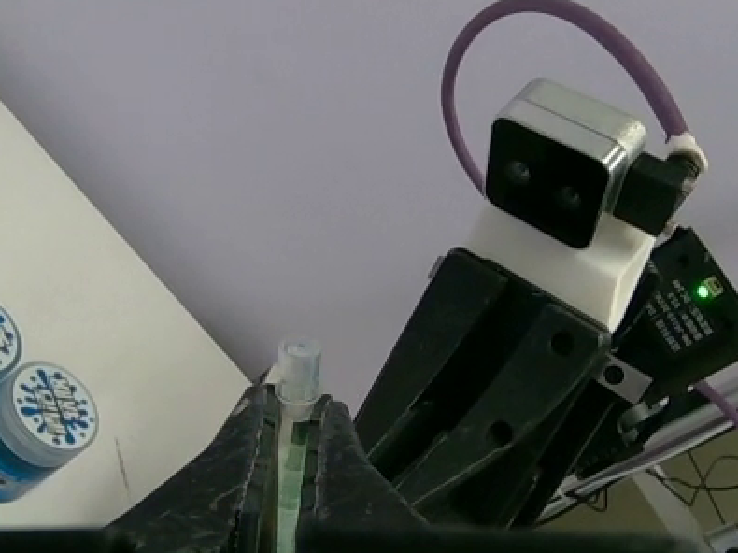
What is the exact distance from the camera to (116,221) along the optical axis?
2.520 ft

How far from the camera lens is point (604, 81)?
667 mm

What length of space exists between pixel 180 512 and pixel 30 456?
37.8cm

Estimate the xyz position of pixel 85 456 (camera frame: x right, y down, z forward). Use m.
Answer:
(-0.208, 0.132, 0.517)

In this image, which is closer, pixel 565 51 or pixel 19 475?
pixel 19 475

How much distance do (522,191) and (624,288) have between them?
46 mm

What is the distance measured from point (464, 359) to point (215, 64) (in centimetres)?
54.9

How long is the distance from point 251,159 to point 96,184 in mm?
170

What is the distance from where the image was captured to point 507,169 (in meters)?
0.24

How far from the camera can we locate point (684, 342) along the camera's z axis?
11.17 inches

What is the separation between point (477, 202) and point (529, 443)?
51.1 centimetres

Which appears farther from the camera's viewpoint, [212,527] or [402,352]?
[402,352]

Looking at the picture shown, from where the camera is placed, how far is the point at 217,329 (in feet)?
2.63

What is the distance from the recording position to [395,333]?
783 mm

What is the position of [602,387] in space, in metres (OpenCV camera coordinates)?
(0.074, 0.036, 0.237)

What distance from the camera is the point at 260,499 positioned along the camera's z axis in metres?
0.09

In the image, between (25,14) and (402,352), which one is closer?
(402,352)

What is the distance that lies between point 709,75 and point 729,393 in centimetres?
31.2

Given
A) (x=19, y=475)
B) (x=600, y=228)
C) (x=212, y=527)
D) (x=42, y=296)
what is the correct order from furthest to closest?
(x=42, y=296)
(x=19, y=475)
(x=600, y=228)
(x=212, y=527)

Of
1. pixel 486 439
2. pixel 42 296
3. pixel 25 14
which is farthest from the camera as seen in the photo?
pixel 25 14

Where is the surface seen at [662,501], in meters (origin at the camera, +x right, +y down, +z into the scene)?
(0.330, 0.254, 0.827)

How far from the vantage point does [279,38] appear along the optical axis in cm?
68.8

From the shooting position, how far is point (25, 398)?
1.357 feet
